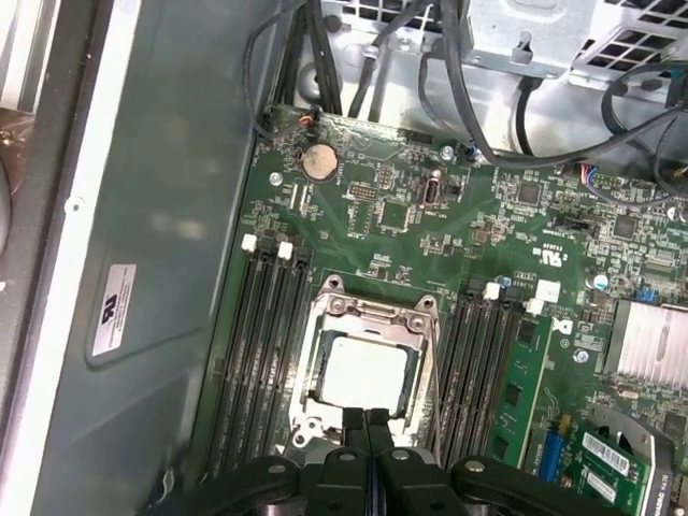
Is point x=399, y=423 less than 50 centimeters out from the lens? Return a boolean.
True
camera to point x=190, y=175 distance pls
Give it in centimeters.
17.8
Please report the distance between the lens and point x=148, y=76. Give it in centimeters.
12.6
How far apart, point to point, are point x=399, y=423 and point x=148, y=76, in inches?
8.1
